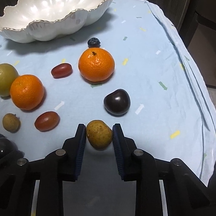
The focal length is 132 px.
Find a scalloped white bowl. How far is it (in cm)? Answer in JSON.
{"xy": [54, 11], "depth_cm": 30.6}
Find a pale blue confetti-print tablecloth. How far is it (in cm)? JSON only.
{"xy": [150, 77], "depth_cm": 17.3}
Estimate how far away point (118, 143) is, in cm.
9.2
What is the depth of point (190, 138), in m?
0.122
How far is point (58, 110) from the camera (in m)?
0.152
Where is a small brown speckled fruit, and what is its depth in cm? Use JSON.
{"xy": [99, 133], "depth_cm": 11.0}
